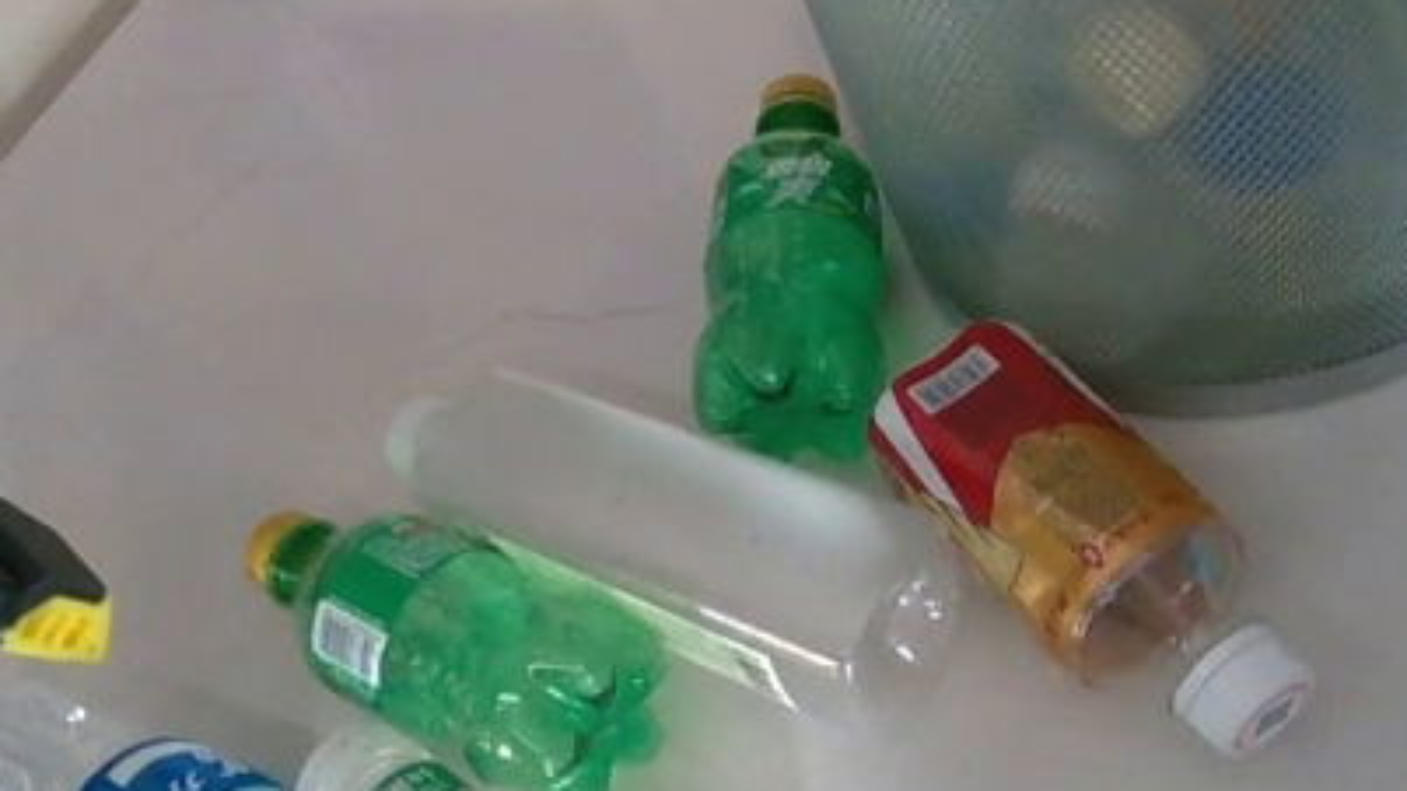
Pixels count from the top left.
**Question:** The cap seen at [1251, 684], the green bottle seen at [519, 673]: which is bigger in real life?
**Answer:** the green bottle

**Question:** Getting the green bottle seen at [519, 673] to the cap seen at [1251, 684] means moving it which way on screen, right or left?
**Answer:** right

